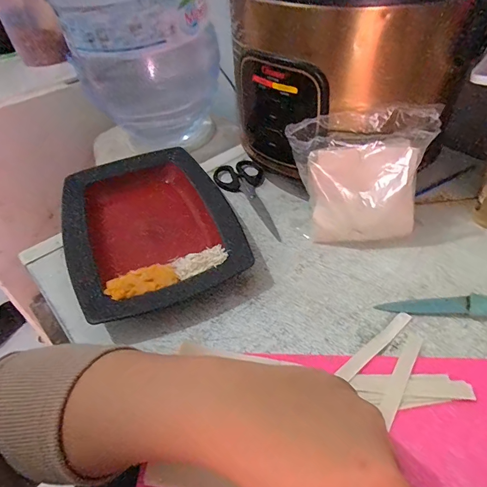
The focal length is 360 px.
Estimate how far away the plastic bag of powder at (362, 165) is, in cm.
36.0
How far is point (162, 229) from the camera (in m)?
0.382
